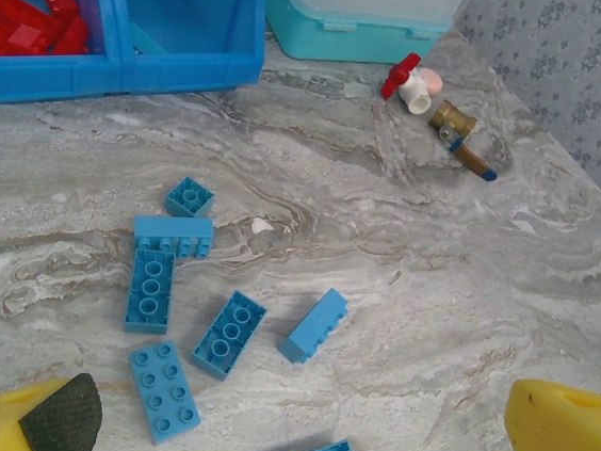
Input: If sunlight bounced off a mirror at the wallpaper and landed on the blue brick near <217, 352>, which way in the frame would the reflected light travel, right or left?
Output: left
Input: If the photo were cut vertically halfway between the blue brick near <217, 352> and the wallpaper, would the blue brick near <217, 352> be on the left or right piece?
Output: left
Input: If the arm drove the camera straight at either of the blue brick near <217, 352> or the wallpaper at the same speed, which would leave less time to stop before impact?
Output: the blue brick
